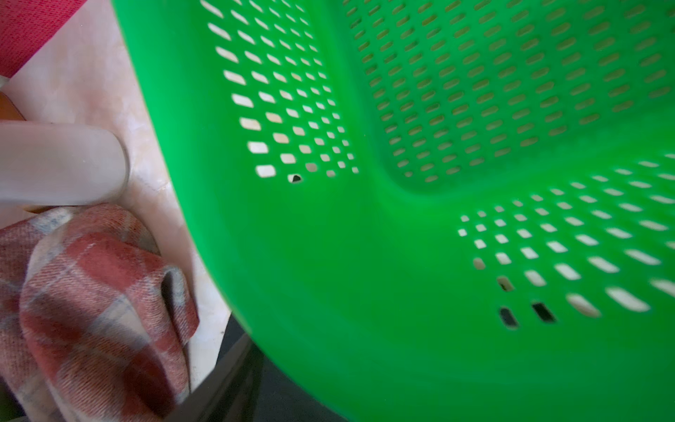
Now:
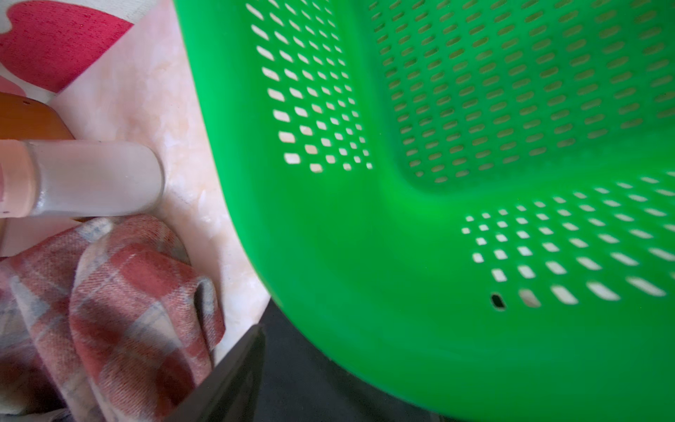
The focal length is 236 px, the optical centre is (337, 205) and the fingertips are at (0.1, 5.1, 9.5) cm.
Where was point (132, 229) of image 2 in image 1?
[92, 218]
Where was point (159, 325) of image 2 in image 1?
[126, 319]
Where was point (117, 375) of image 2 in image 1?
[77, 374]
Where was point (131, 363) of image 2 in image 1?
[94, 361]
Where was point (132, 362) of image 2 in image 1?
[95, 360]
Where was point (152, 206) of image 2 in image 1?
[117, 194]
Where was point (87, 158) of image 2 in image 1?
[39, 141]
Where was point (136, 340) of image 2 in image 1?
[100, 336]
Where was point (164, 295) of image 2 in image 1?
[127, 287]
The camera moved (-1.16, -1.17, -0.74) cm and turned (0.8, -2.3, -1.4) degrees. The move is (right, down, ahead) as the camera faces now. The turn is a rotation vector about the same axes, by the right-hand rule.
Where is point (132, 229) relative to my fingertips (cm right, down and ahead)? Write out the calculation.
Match in image 1: (92, 218)
Lens distortion: small
With the camera's turn undone = (92, 218) rotated by (-0.8, 2.3, 1.4) degrees = (110, 215)
Parallax in x = 110 - 132 = -22 px
Pixels from centre = 110 - 337 = -227 px
Depth = (focal length × move right - pixels from centre × move ahead) / parallax = (236 × (-1.16) - (-227) × (-0.74)) / (-22) = (-273.76 - 167.98) / (-22) = -441.74 / (-22) = 20.1 cm
Right of the camera = (x - centre x) × depth / focal length = (132 - 337) × 20.1 / 236 = -17.5 cm
Down from the camera = (y - centre y) × depth / focal length = (229 - 205) × 20.1 / 236 = 2.0 cm
From the fingertips = (right, down, depth) - fingertips = (-17.5, 2.0, 20.1) - (0.1, 5.1, 9.5) = (-17.6, -3.1, 10.6) cm
Between the fingers? no
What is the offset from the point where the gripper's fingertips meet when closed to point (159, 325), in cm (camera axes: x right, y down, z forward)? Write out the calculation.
Match in image 1: (126, 319)
Lens distortion: small
With the camera's turn undone = (126, 319) rotated by (-0.8, 2.3, 1.4) degrees = (139, 314)
Parallax in x = 139 - 159 = -20 px
Pixels from centre = 139 - 337 = -198 px
Depth = (focal length × move right - pixels from centre × move ahead) / parallax = (236 × (-1.16) - (-198) × (-0.74)) / (-20) = (-273.76 - 146.52) / (-20) = -420.28 / (-20) = 21.0 cm
Right of the camera ≈ -15.9 cm
Down from the camera ≈ 10.0 cm
From the fingertips = (right, down, depth) - fingertips = (-15.9, 10.0, 21.0) - (0.1, 5.1, 9.5) = (-16.0, 4.9, 11.5) cm
Between the fingers? no
